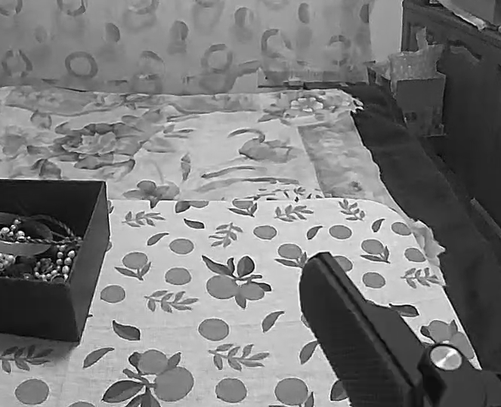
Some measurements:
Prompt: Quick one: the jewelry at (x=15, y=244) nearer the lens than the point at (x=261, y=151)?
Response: yep

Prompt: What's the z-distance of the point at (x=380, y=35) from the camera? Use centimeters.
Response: 220 centimeters

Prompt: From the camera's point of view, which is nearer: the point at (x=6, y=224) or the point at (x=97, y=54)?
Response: the point at (x=6, y=224)

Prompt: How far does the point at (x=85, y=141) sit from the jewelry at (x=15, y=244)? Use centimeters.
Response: 95 centimeters

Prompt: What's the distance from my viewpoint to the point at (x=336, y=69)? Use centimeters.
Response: 222 centimeters

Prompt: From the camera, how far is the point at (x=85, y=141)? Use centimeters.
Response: 121 centimeters

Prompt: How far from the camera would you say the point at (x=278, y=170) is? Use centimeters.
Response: 111 centimeters

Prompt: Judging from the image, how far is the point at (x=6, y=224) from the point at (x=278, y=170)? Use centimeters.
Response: 80 centimeters

